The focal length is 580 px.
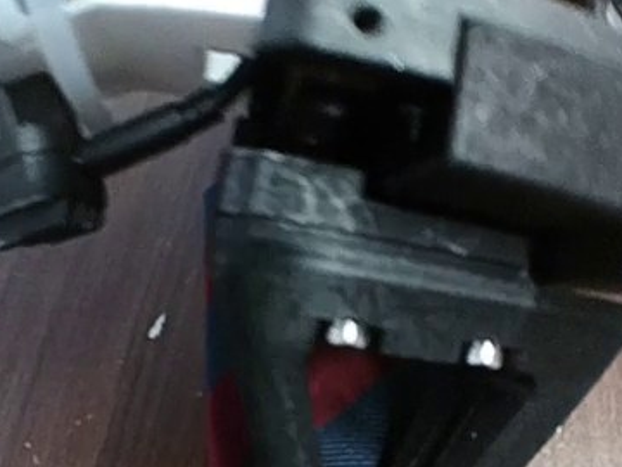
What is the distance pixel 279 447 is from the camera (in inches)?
3.16

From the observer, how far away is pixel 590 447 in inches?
5.27

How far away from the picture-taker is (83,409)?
151 millimetres

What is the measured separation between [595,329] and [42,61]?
92 millimetres

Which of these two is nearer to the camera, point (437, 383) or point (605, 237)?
point (605, 237)

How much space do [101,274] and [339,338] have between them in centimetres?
13.0

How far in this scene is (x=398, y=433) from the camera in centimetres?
10.6

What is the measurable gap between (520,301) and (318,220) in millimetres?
31

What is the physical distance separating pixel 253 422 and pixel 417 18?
0.06 metres

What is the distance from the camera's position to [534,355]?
0.261ft

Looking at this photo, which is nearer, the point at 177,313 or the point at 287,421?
the point at 287,421

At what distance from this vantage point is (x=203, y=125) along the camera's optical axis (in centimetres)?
9.5

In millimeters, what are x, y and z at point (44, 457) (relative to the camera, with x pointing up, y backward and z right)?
(-60, -141, -75)

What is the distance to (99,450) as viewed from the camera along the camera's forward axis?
0.14 metres

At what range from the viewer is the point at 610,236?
0.07 m

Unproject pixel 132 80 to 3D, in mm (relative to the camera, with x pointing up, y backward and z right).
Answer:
(27, -96, -31)
